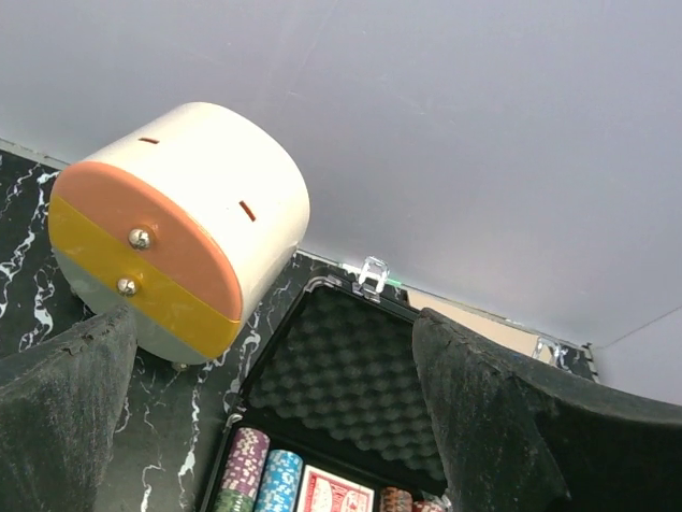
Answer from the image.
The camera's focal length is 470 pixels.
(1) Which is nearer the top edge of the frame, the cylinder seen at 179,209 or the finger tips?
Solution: the cylinder seen at 179,209
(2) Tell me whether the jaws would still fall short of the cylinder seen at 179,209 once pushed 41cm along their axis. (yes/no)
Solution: no
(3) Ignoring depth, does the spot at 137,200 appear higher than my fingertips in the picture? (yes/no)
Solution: yes
